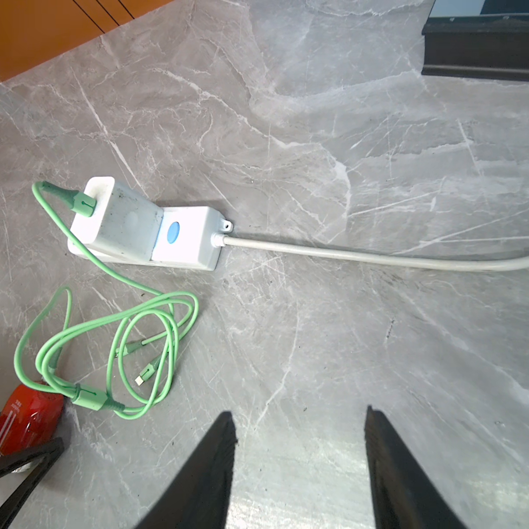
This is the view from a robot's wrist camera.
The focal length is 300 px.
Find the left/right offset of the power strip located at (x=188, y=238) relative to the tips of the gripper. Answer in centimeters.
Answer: left: 10.3
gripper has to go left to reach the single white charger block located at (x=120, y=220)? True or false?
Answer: True
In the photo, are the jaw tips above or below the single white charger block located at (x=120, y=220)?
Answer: Below
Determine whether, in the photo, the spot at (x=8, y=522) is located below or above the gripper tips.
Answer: Below
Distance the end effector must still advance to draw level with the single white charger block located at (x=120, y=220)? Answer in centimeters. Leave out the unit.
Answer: 16.8
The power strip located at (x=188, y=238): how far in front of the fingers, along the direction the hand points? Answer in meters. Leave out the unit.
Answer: 0.183
